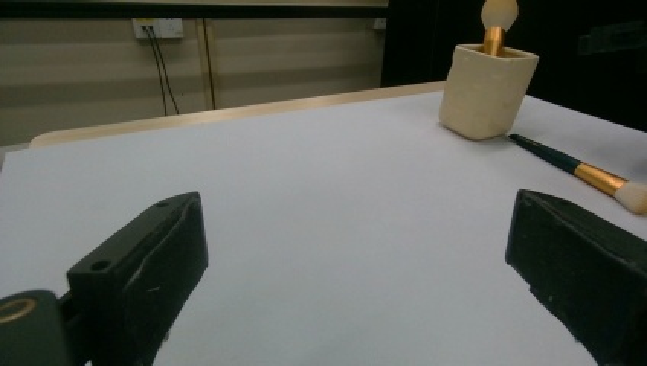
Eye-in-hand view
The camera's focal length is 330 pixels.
Looking at the picture, what's the actual width of the cream wooden cup?
A. 21 cm
B. 10 cm
Answer: B
Seen from the camera, which is farther off, the cream wooden cup or the large makeup brush at column 627, row 191?
A. the cream wooden cup
B. the large makeup brush
Answer: A
